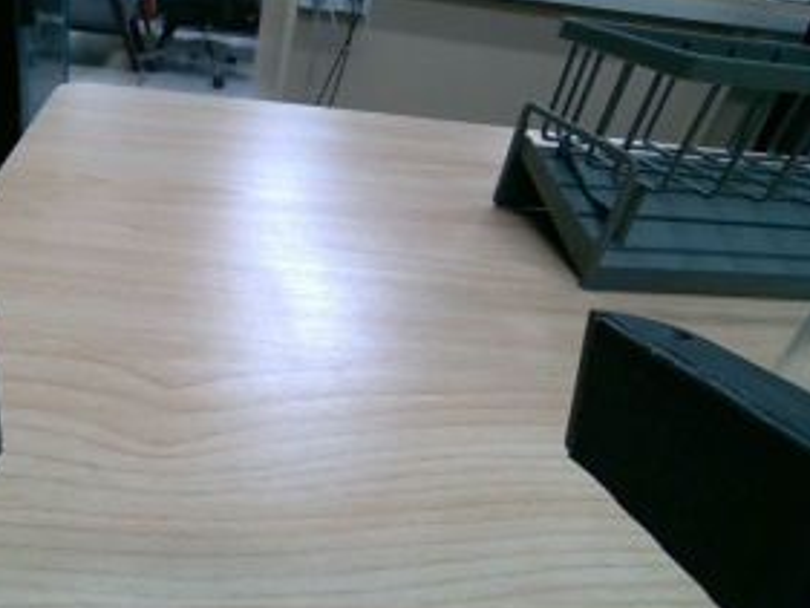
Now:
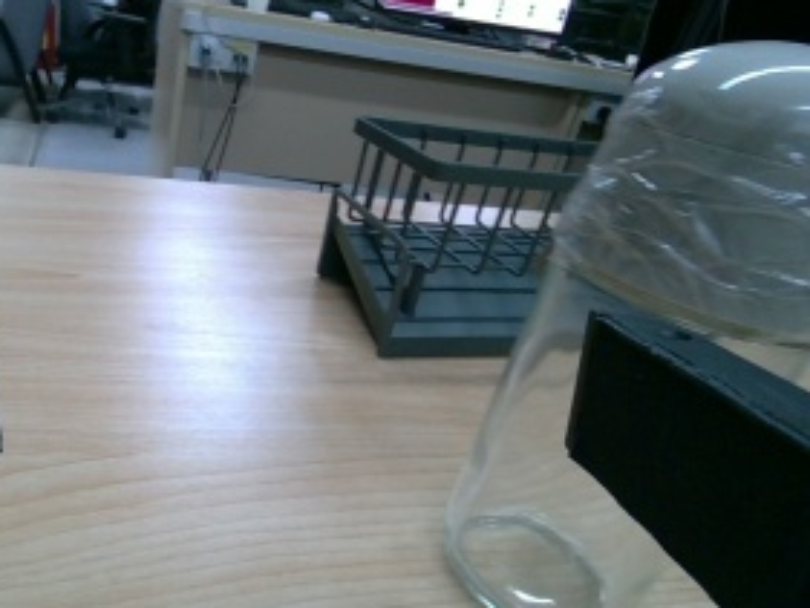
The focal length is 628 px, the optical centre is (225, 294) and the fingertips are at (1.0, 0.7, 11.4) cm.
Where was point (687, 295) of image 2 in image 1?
out of view
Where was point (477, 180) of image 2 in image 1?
[745, 79]
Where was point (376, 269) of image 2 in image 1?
[576, 194]
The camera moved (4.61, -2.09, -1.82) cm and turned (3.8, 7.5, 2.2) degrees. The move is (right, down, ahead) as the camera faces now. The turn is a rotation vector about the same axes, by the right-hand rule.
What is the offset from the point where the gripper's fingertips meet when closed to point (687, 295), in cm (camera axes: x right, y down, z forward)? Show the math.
Match in image 1: out of view, so can't triangulate
Estimated depth ≈ 13.6 cm
Right of the camera = (x − centre x) × depth ÷ focal length = (687 − 225) × 13.6 ÷ 628 = 10.0 cm
Down from the camera = (y − centre y) × depth ÷ focal length = (295 − 294) × 13.6 ÷ 628 = 0.0 cm
Offset = (right, down, depth) − fingertips = (10.0, 0.0, 13.6) − (1.0, 0.7, 11.4) = (9.0, -0.7, 2.2) cm
Between the fingers? no
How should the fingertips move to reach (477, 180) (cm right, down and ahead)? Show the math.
Match in image 1: (745, 79)
Lens distortion: small
With the camera's turn undone = (745, 79) rotated by (-3.8, -7.5, -2.2) degrees = (604, 125)
Shift in x = 604 − 477 = 127 px
Pixels from centre = 604 − 225 = 379 px
Depth = (focal length × move right − pixels from centre × move ahead) ÷ shift = (628 × 4.61 − 379 × (-1.82)) ÷ 127 = (2895.08 − (-689.78)) ÷ 127 = 3584.86 ÷ 127 = 28.2 cm
Right of the camera = (x − centre x) × depth ÷ focal length = (477 − 225) × 28.2 ÷ 628 = 11.3 cm
Down from the camera = (y − centre y) × depth ÷ focal length = (180 − 294) × 28.2 ÷ 628 = -5.1 cm
Offset = (right, down, depth) − fingertips = (11.3, -5.1, 28.2) − (1.0, 0.7, 11.4) = (10.3, -5.8, 16.8) cm
Between the fingers? no
